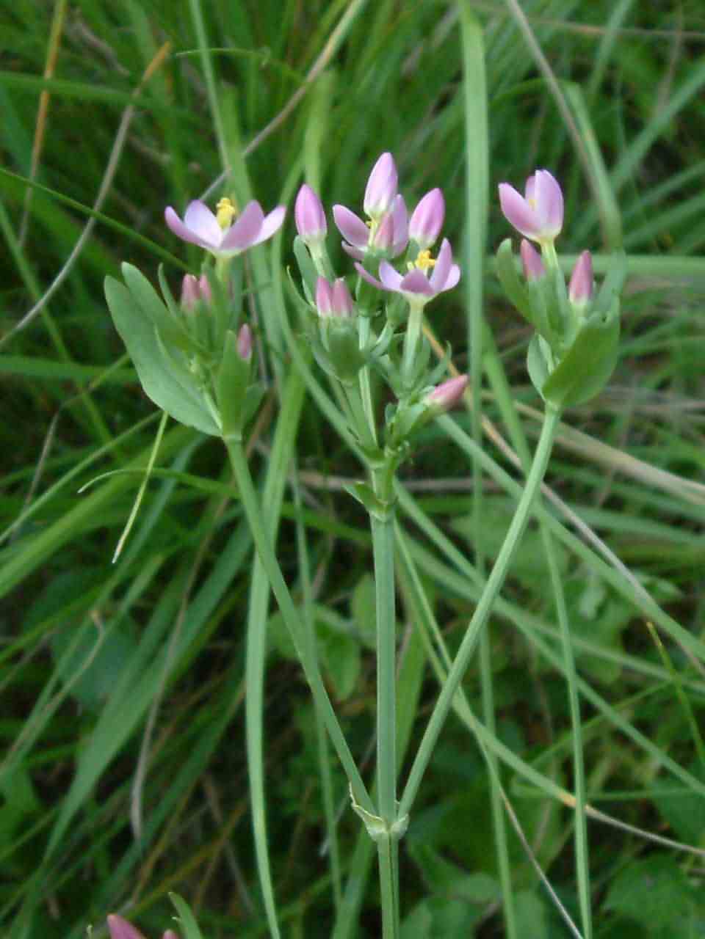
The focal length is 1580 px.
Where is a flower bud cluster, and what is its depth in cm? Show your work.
Position in the image: (556, 305)
Endpoints: (527, 180), (587, 399)
Span in pixels = sqrt((587 - 527)^2 + (399 - 180)^2) = 227 px
Real span ≈ 2.2 cm
Distance = focal length * real span / span in pixels = 1580 * 2.2 / 227 = 15.3 cm
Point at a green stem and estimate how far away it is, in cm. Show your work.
Position in the image: (480, 609)
Endpoints: (402, 812), (557, 412)
Span in pixels = sqrt((557 - 402)^2 + (812 - 412)^2) = 429 px
Real span ≈ 3.9 cm
Distance = focal length * real span / span in pixels = 1580 * 3.9 / 429 = 14.4 cm
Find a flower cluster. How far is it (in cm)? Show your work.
Position in the image: (376, 271)
Endpoints: (376, 161), (405, 440)
Span in pixels = sqrt((405 - 376)^2 + (440 - 161)^2) = 281 px
Real span ≈ 2.7 cm
Distance = focal length * real span / span in pixels = 1580 * 2.7 / 281 = 15.2 cm
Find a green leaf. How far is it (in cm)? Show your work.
Position in the image: (156, 364)
Endpoints: (106, 279), (212, 435)
Span in pixels = sqrt((212 - 106)^2 + (435 - 279)^2) = 189 px
Real span ≈ 1.9 cm
Distance = focal length * real span / span in pixels = 1580 * 1.9 / 189 = 15.9 cm
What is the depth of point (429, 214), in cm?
16.3
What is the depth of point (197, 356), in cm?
15.0
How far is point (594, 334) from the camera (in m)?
0.145
